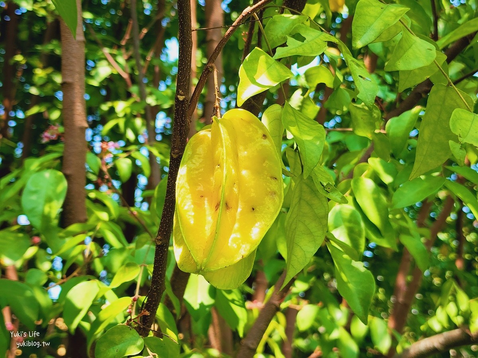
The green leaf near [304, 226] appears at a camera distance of 39.4 cm.
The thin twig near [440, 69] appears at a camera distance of 42.0 cm.
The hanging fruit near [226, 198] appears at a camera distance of 36.6 cm.
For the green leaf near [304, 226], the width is 2.5 cm.
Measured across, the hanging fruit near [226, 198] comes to 6.1 cm.
